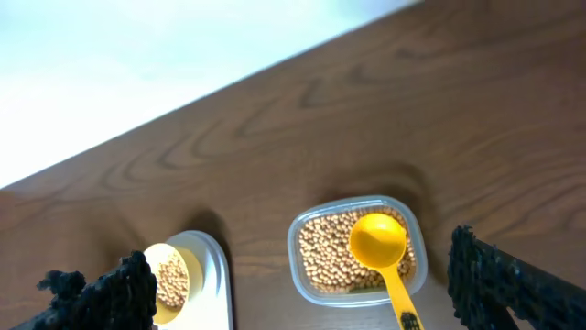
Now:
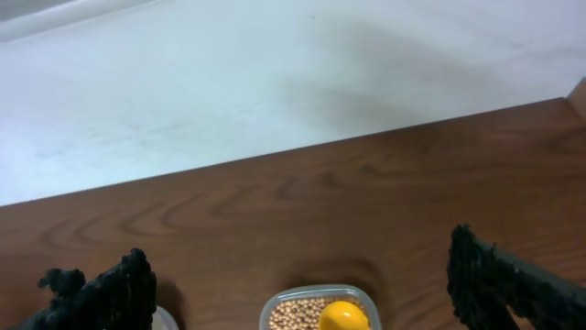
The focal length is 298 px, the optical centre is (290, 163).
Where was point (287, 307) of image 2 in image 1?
[316, 224]
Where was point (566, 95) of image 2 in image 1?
out of view
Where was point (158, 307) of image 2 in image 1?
[201, 232]
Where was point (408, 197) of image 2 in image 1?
[460, 80]
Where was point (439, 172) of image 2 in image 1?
[506, 38]
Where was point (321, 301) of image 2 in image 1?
[354, 214]
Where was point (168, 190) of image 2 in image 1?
[191, 120]
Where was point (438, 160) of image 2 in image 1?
[504, 21]
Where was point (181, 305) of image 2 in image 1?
[222, 229]
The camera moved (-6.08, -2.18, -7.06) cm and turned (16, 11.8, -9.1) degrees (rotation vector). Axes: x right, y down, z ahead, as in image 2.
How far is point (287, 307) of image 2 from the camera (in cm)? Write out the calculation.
In image 1: (316, 224)
Lens distortion: small
With the camera's turn undone = (316, 224) rotated by (-16, -11.8, 9.1) degrees = (235, 318)
Shift in x = 235 − 287 = -52 px
Pixels from centre = 235 − 290 = -55 px
Depth = (focal length × move right − pixels from centre × move ahead) / shift = (298 × (-6.08) − (-55) × (-7.06)) / (-52) = (-1811.84 − 388.3) / (-52) = -2200.14 / (-52) = 42.3 cm
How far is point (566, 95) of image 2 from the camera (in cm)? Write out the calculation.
In image 1: out of view, so can't triangulate
Depth ≈ 57.7 cm
